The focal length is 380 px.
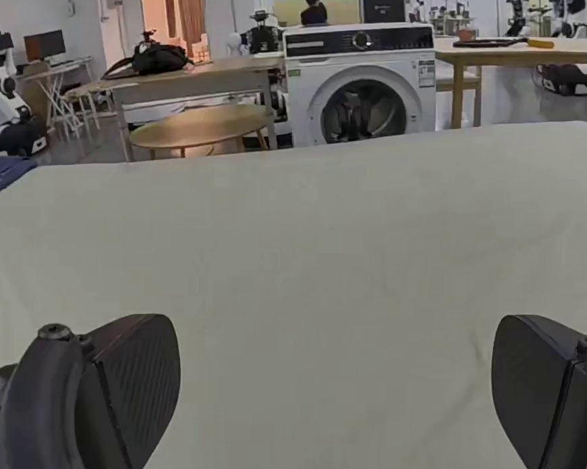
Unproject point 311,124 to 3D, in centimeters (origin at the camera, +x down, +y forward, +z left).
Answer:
(-42.9, 144.8, -6.7)

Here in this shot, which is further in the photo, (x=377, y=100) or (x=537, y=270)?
(x=377, y=100)

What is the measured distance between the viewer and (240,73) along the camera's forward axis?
1432 millimetres

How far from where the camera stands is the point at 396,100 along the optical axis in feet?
4.576

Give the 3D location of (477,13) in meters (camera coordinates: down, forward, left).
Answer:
(-4.253, 6.033, -3.639)

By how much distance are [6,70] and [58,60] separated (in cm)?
232.2

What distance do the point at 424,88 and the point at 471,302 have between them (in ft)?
3.852

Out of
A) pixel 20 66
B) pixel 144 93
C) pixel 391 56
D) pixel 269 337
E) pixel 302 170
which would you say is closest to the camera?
pixel 269 337

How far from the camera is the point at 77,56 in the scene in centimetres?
507.6

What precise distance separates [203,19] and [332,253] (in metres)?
6.348

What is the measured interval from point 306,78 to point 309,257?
1013 mm

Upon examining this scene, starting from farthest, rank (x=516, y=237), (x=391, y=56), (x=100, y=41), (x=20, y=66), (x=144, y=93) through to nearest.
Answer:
(x=100, y=41) > (x=20, y=66) > (x=144, y=93) > (x=391, y=56) > (x=516, y=237)

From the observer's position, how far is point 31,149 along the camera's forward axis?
123.09 inches

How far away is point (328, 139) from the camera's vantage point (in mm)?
1494

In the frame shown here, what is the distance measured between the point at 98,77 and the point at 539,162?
20.579 ft

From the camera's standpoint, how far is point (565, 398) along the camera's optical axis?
6.7cm

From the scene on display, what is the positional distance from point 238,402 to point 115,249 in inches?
14.44

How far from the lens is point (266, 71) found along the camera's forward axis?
147.6cm

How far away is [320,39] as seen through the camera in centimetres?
126.6

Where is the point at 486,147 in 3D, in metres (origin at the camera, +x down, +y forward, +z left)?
(-0.195, 0.817, -0.462)

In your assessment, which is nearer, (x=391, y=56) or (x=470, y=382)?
(x=470, y=382)

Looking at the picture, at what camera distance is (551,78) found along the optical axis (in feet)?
10.804

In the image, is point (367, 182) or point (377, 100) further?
point (377, 100)
